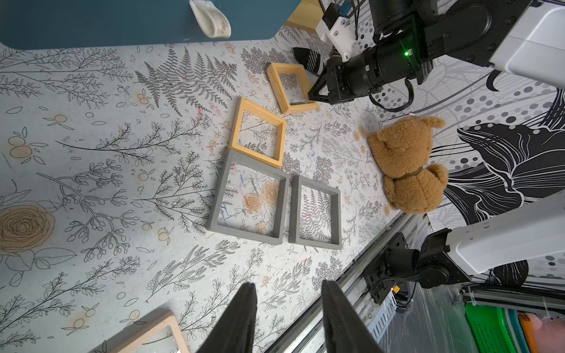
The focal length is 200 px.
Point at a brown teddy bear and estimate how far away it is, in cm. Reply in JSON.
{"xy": [401, 143], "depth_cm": 51.9}
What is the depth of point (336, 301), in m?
0.077
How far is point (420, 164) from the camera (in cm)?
52.8
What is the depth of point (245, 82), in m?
0.362
